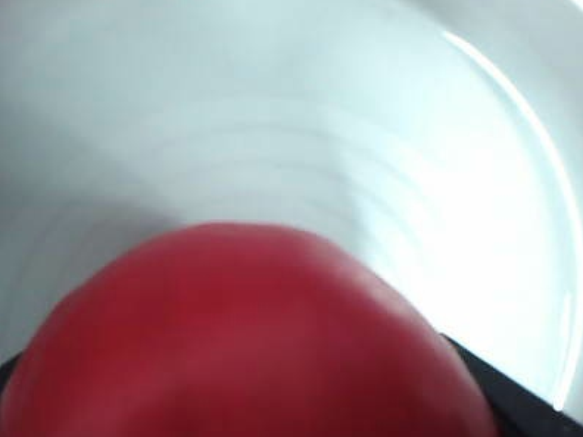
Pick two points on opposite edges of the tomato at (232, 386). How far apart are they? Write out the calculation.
Actual size ≈ 6.1 cm
Edge pixels: (6, 386), (476, 386)
Apparent size = 476 − 6 = 470 px
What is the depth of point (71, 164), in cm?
12.6
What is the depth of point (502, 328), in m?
0.151
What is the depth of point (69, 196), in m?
0.128
